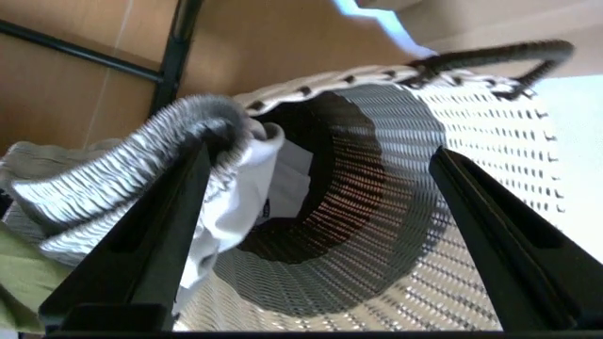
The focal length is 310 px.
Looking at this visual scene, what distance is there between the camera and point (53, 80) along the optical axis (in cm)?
48.7

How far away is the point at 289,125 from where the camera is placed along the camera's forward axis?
69.9 centimetres

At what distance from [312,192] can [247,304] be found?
0.391m

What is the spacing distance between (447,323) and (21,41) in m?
0.733

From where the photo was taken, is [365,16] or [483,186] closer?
[483,186]

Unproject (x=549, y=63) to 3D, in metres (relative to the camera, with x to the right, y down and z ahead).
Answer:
(0.222, -0.094, 0.269)

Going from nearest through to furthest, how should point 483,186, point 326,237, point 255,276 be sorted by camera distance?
point 483,186, point 255,276, point 326,237

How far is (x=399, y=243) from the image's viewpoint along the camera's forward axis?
57.9 cm

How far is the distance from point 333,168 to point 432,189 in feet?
0.857

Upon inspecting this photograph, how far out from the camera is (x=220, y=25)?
586 millimetres

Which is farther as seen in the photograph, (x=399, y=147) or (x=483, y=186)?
(x=399, y=147)

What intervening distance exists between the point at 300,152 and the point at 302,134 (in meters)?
0.043

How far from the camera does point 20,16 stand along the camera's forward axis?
1.476 ft

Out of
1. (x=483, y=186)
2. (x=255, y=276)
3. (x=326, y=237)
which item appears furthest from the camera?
(x=326, y=237)

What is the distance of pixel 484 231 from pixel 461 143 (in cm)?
41.0

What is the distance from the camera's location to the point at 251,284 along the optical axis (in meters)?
0.436

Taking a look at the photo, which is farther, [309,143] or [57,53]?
[309,143]

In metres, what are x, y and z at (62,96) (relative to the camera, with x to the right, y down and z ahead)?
(-0.385, -0.119, 0.498)

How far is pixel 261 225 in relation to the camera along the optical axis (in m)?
0.686

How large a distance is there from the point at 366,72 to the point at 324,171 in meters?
0.531

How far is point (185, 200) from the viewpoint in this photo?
0.135 metres

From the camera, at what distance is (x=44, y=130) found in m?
0.500

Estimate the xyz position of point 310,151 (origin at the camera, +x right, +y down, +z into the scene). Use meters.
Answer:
(0.028, -0.044, 0.735)
